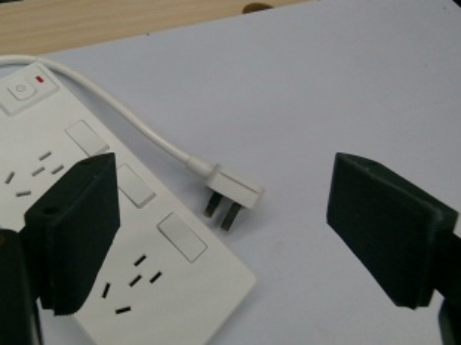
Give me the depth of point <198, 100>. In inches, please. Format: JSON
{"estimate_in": 10.4}

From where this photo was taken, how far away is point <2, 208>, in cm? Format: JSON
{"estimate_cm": 17.0}

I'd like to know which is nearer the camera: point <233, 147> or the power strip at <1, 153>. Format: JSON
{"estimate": "power strip at <1, 153>"}

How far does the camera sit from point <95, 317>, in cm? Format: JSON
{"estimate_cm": 15.8}

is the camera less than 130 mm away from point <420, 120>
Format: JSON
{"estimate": false}

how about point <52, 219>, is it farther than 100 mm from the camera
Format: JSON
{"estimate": false}

